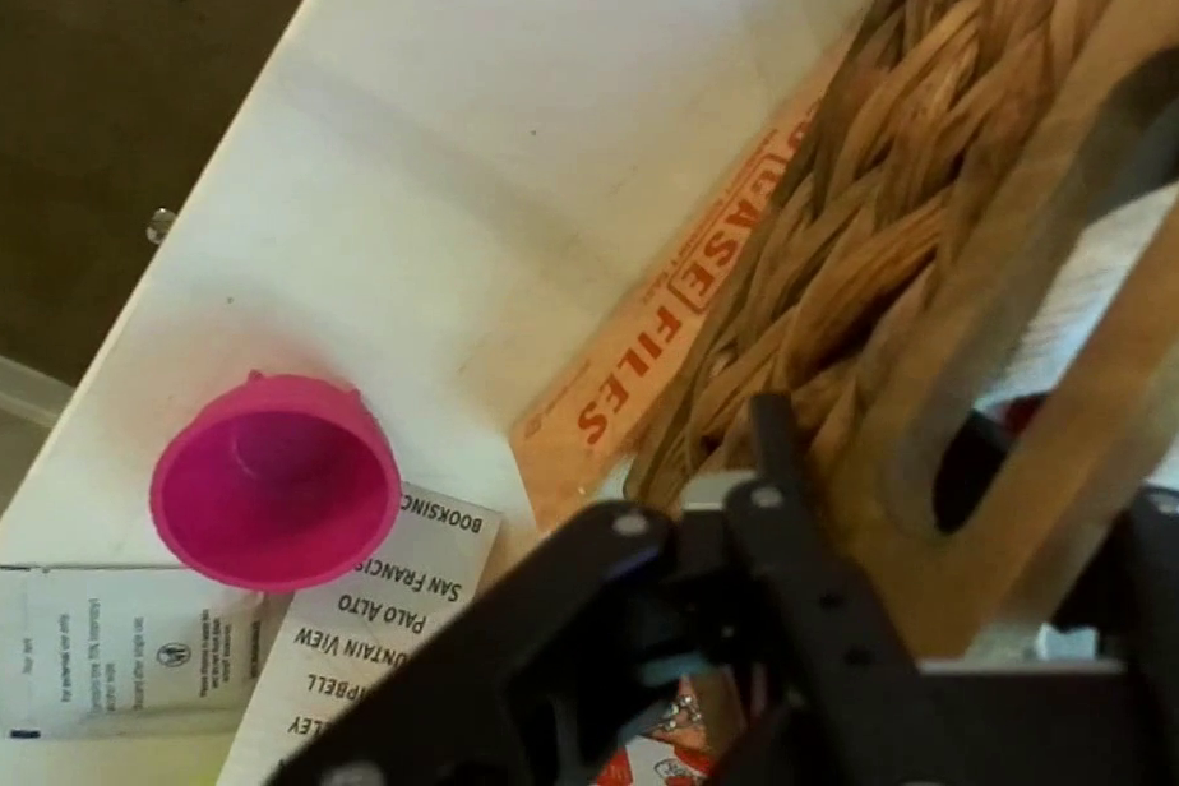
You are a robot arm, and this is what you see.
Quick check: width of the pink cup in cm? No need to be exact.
About 6 centimetres
